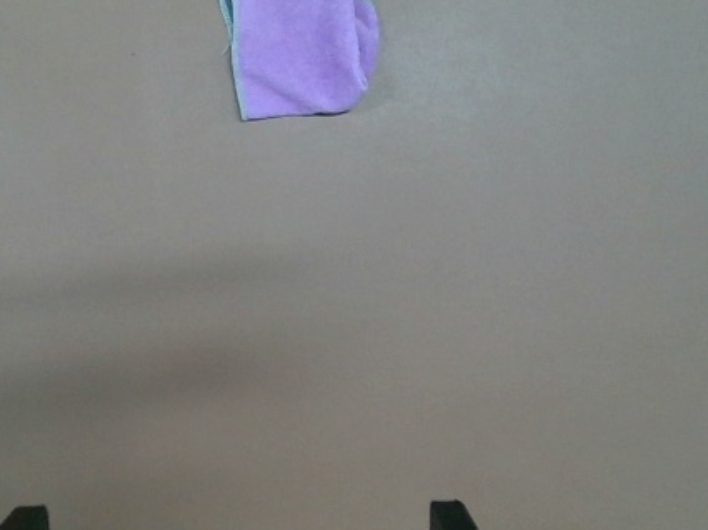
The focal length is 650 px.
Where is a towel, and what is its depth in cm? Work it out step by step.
Pixel: (302, 29)
Opposite edges: (228, 31), (377, 19)
Size in pixels = √((377 − 228)² + (31 − 19)²) = 149 px
Real size ≈ 13.6 cm
Depth = focal length × real size ÷ size in pixels = 650 × 13.6 ÷ 149 = 59.3 cm
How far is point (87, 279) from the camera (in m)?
0.629
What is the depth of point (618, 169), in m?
0.599
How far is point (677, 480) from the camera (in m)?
0.653
